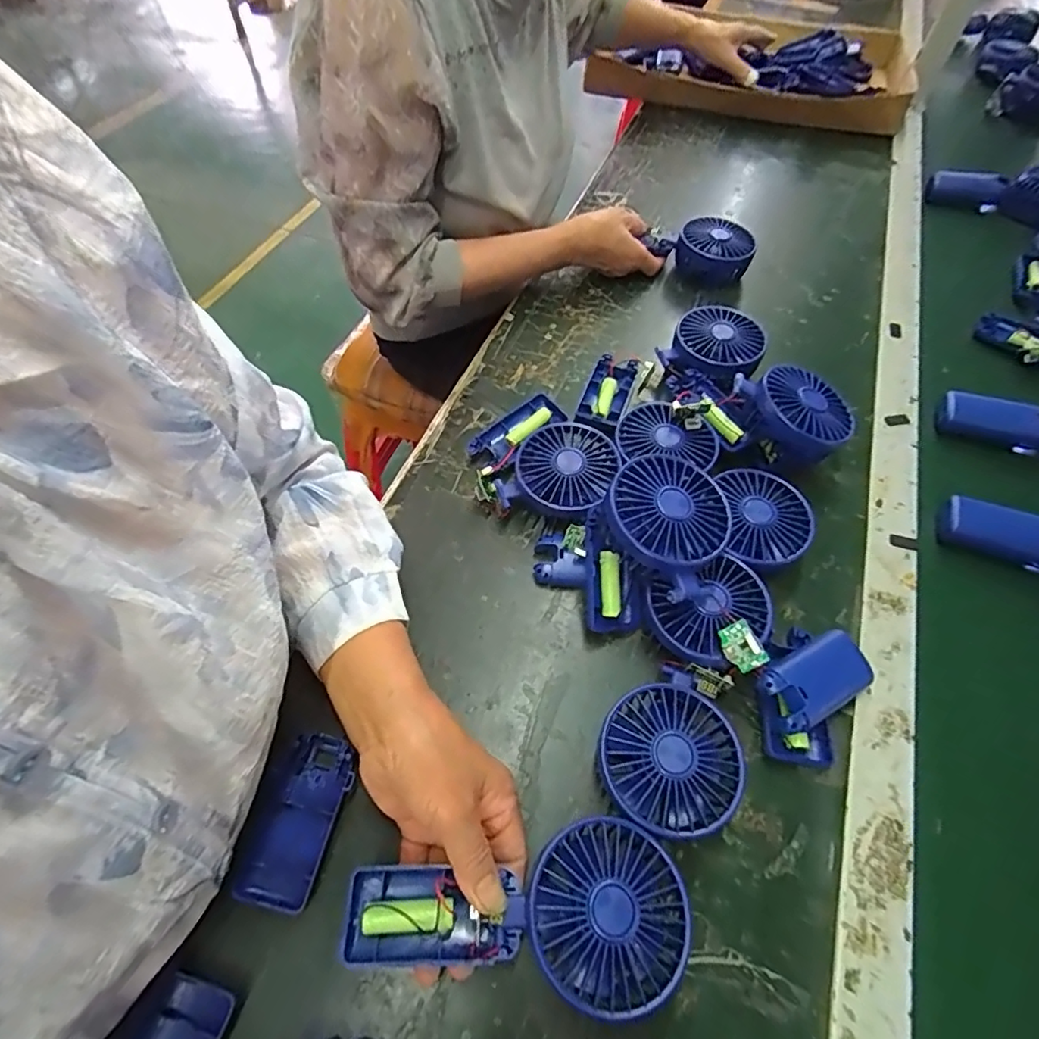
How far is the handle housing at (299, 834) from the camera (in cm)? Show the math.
Endpoints: (326, 734), (259, 907)
Physical size ≈ 11.8 cm
Size in pixels = √((326 − 259)² + (907 − 734)²) = 186 px
Focal length ≈ 550 px
Distance = focal length × physical size / size in pixels = 550 × 11.8 / 186 = 34.9 cm
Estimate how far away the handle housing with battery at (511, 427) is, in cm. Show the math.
Endpoints: (471, 462), (549, 399)
Physical size ≈ 9.4 cm
Size in pixels = √((549 − 471)² + (462 − 399)²) = 100 px
Distance = focal length × physical size / size in pixels = 550 × 9.4 / 100 = 51.7 cm
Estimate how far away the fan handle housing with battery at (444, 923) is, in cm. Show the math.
Endpoints: (346, 917), (526, 917)
Physical size ≈ 9.7 cm
Size in pixels = 526 − 346 = 180 px
Distance = focal length × physical size / size in pixels = 550 × 9.7 / 180 = 29.6 cm
